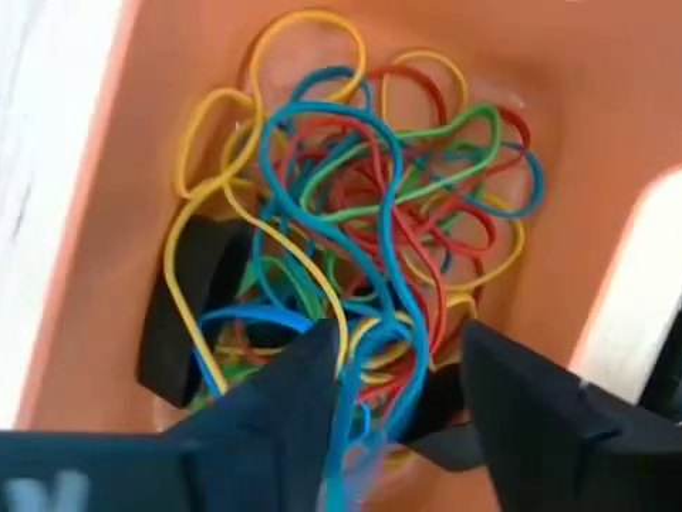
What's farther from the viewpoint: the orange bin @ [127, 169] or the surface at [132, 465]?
The orange bin @ [127, 169].
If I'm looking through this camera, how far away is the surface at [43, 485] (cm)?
Roughly 3.6 centimetres.
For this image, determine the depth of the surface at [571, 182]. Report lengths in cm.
Roughly 15.9 centimetres.
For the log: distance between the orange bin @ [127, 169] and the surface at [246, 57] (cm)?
Roughly 7.2 centimetres.
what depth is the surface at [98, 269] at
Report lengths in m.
Roughly 0.099 metres.
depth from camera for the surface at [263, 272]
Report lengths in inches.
Roughly 5.7 inches.
